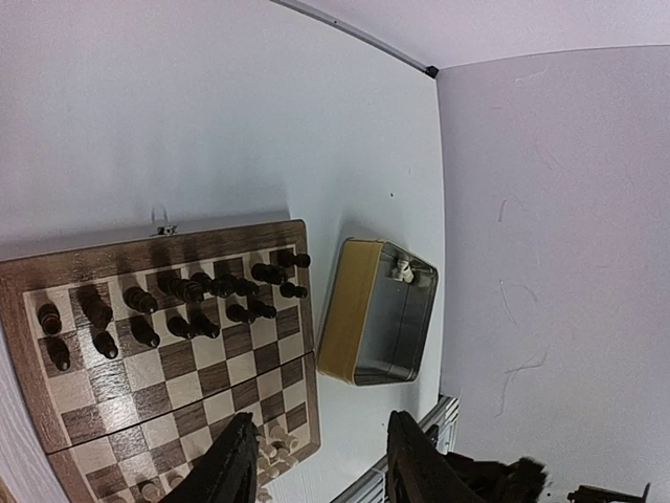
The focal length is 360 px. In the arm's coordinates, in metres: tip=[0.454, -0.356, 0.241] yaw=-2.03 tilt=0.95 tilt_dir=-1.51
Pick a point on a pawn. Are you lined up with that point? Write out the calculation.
Pawn: pixel (103, 341)
Spot straight below the gripper: (98, 307)
Error right in the image ≈ -0.008 m
Error up in the image ≈ -0.017 m
Image right, in the arm's axes = (cos(yaw), sin(yaw)) = (cos(-2.03), sin(-2.03)) = (-0.443, -0.896)
Image up, in the arm's axes = (-sin(yaw), cos(yaw)) = (0.896, -0.443)
Move = error right × image right + error up × image up = -0.008 × (-0.443, -0.896) + (-0.017) × (0.896, -0.443) = (-0.012, 0.015) m
New position = tip + move = (0.454, -0.356) + (-0.012, 0.015) = (0.442, -0.341) m
Distance to move = √((-0.012)² + 0.015²) = 0.019 m
Lined up (within 0.02 m)? 0.019 < 0.02, so yes
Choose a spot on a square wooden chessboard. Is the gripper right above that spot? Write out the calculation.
Square wooden chessboard: pixel (127, 421)
Spot straight below the gripper: (98, 307)
Error right in the image ≈ 0.005 m
Error up in the image ≈ -0.090 m
Image right, in the arm's axes = (cos(yaw), sin(yaw)) = (cos(-2.03), sin(-2.03)) = (-0.443, -0.896)
Image up, in the arm's axes = (-sin(yaw), cos(yaw)) = (0.896, -0.443)
Move = error right × image right + error up × image up = 0.005 × (-0.443, -0.896) + (-0.090) × (0.896, -0.443) = (-0.083, 0.035) m
New position = tip + move = (0.454, -0.356) + (-0.083, 0.035) = (0.371, -0.321) m
Distance to move = √((-0.083)² + 0.035²) = 0.090 m
Lined up (within 0.02 m)? 0.090 ≥ 0.02, so no
